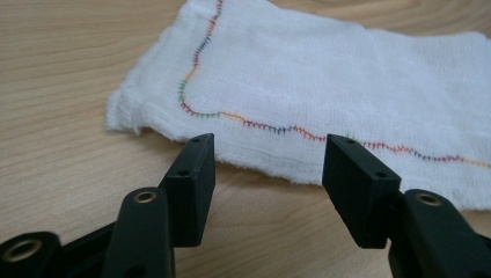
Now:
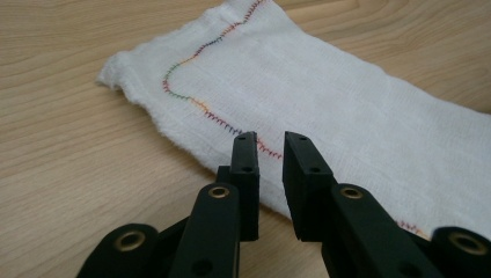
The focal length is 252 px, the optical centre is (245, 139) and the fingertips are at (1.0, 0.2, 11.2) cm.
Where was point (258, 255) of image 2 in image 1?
[323, 245]
